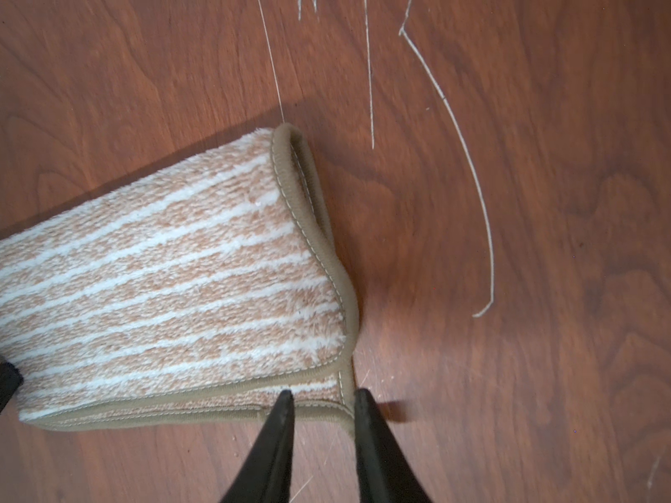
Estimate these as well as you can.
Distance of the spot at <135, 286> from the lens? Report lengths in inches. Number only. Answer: 5.9
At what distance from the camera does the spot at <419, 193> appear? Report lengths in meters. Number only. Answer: 0.122
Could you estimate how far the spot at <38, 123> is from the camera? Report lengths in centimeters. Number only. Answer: 17.1
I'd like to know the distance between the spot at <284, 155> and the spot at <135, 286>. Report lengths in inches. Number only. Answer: 4.2
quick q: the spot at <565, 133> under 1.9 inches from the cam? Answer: no
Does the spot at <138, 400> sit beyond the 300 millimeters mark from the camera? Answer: no
